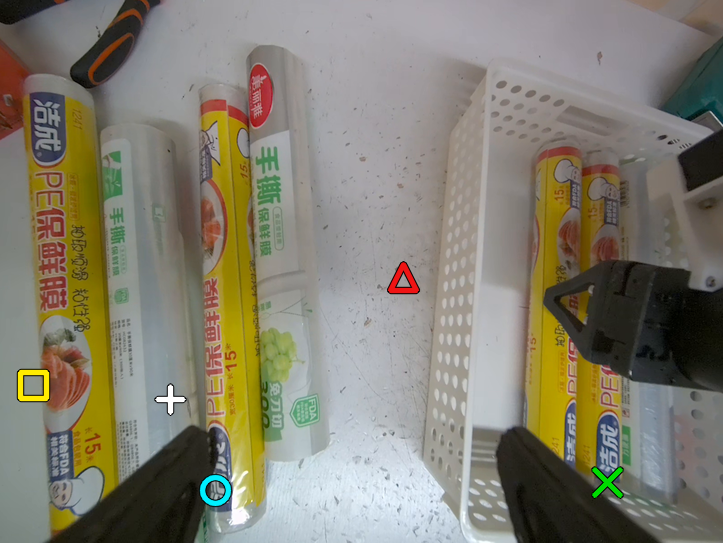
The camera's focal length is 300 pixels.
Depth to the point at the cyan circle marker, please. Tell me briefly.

About 201 millimeters from the camera.

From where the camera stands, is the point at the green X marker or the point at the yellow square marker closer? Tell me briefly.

Going with the point at the yellow square marker.

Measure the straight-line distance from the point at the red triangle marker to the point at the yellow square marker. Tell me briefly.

Close to 299 millimeters.

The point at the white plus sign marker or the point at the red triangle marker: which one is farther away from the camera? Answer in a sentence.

I think the point at the red triangle marker.

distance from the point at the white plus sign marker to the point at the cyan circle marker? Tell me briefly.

Estimated: 64 millimeters.

